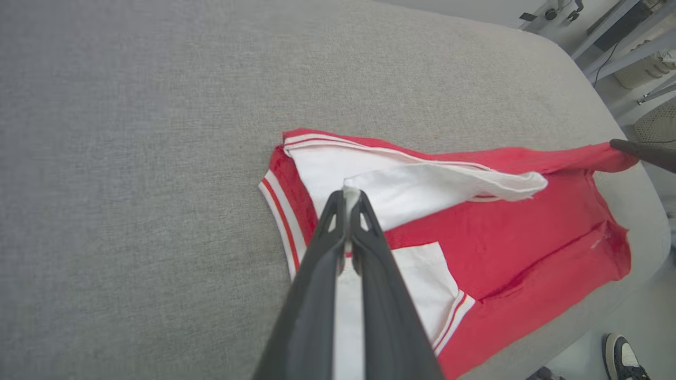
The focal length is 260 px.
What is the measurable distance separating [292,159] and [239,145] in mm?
44

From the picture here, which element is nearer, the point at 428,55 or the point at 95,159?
the point at 95,159

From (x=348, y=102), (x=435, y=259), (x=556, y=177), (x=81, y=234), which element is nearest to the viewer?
(x=81, y=234)

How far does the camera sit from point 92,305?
5.67 inches

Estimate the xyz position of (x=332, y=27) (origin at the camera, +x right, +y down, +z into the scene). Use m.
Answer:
(-0.006, -0.178, 0.297)

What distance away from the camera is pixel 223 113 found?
21.0 cm

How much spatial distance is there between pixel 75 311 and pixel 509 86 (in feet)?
1.67

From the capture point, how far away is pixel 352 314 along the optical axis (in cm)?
17.7

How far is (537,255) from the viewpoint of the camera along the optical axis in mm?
270

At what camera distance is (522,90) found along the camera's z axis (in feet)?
1.24

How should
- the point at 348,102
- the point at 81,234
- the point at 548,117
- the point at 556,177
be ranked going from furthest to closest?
the point at 548,117 > the point at 556,177 > the point at 348,102 > the point at 81,234

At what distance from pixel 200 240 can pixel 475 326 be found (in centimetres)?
23.0

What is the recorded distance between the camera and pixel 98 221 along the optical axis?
15.8 centimetres

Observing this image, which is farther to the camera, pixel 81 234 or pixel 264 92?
pixel 264 92

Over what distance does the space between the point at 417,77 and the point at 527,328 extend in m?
0.28

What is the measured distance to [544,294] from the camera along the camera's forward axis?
25.2cm

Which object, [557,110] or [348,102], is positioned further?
[557,110]

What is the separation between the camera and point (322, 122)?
0.775ft

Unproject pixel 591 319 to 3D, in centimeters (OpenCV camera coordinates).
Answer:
(29.6, 16.3, 28.4)

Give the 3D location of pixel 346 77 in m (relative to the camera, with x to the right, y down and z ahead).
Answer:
(0.009, -0.107, 0.267)

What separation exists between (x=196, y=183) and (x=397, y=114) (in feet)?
0.65

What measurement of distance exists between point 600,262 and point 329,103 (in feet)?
1.23

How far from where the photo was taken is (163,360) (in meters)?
0.15
